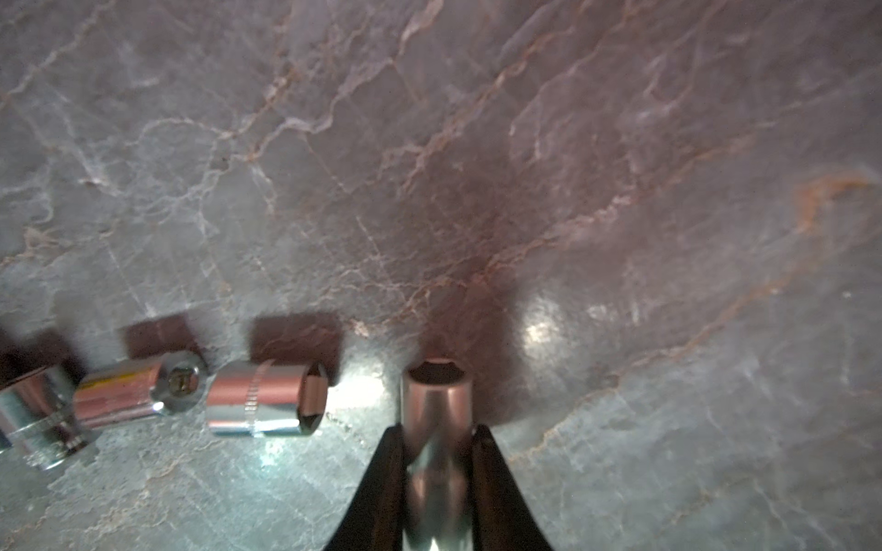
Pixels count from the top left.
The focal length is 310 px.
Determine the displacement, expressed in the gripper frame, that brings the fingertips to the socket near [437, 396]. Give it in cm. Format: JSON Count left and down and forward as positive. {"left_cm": 0.0, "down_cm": -2.6, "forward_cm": -0.5}
